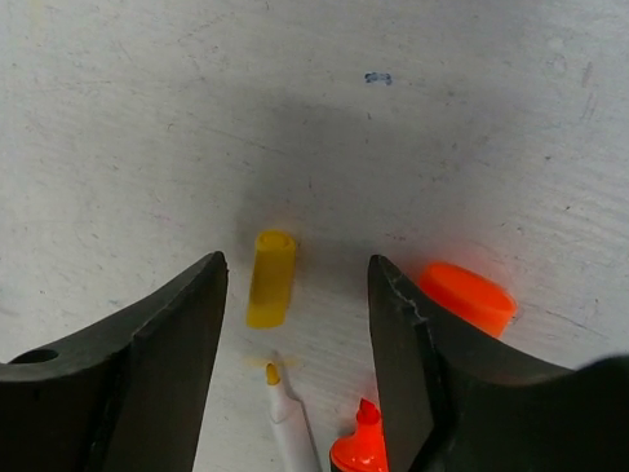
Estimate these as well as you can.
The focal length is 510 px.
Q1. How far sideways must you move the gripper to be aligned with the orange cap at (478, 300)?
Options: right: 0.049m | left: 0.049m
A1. right: 0.049m

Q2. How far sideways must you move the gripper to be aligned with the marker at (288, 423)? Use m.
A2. Left: 0.004m

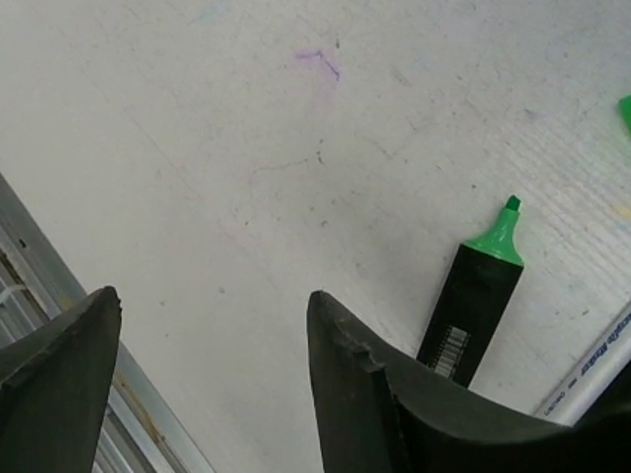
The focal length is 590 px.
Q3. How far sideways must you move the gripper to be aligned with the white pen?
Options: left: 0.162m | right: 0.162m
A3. right: 0.162m

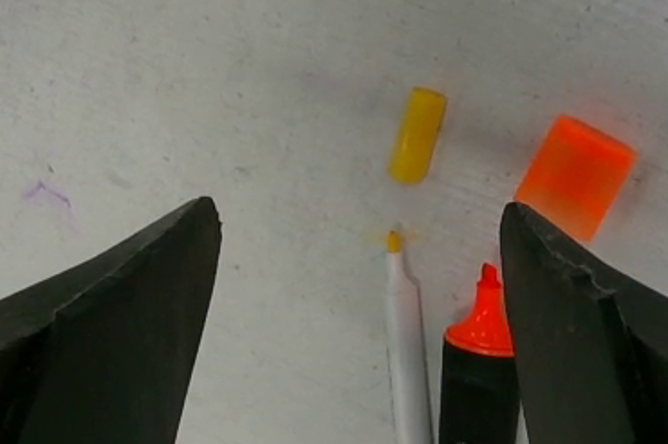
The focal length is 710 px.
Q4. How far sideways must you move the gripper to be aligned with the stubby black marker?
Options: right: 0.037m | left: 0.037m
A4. right: 0.037m

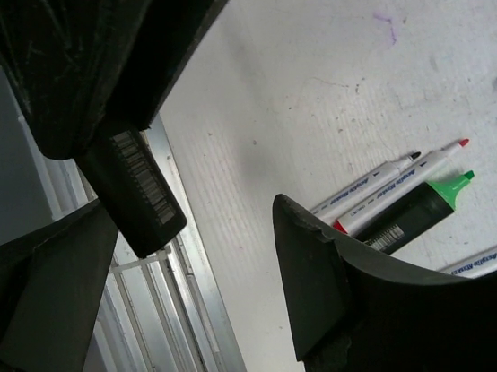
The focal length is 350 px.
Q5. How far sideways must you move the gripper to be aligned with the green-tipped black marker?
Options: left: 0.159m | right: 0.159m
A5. right: 0.159m

